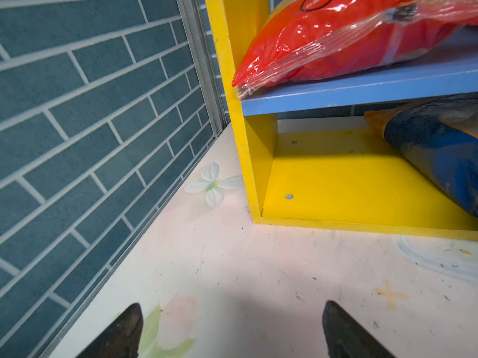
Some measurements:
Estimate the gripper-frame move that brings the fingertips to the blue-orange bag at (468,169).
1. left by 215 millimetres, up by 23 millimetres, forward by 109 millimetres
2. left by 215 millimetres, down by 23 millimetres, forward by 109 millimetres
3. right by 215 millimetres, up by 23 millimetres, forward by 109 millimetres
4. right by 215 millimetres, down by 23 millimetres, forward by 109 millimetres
3
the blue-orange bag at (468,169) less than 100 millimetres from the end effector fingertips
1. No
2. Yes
1
